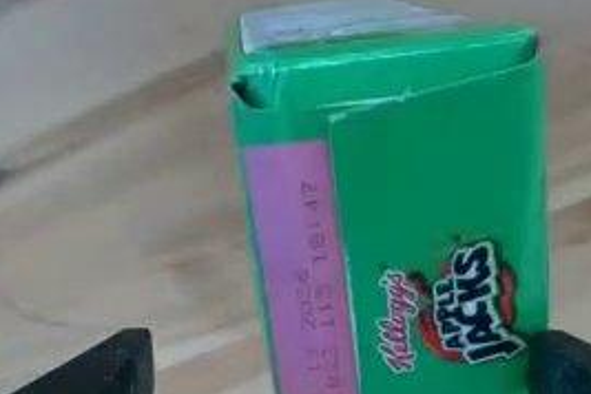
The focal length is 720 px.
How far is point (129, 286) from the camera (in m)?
0.23
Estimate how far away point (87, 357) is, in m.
0.09
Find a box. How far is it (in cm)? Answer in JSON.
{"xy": [386, 91], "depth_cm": 9.2}
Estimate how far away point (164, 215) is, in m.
0.22
